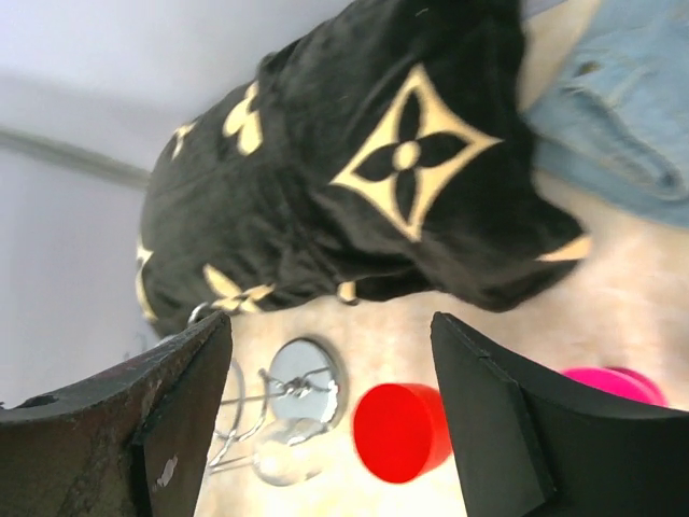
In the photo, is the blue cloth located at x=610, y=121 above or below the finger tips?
The blue cloth located at x=610, y=121 appears above the finger tips in the photo.
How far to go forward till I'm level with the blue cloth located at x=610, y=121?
Around 0.288 m to go.
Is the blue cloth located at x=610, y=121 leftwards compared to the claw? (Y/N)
N
